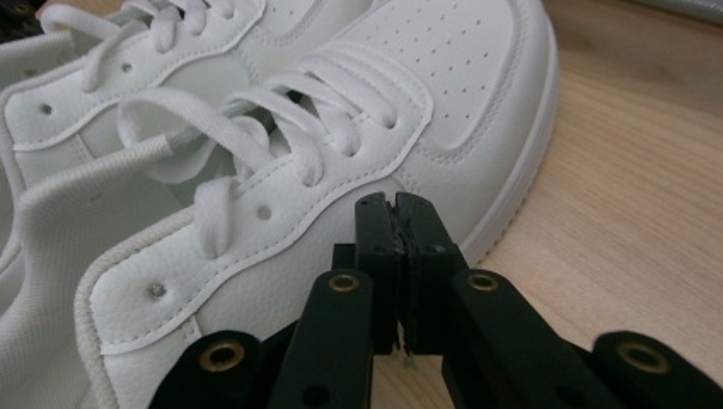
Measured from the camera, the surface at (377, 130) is 4.7 inches away.
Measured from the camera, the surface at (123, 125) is 5.2 inches away.
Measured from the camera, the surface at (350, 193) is 4.2 inches away.
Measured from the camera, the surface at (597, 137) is 6.3 inches away.
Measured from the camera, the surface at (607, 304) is 5.5 inches away.
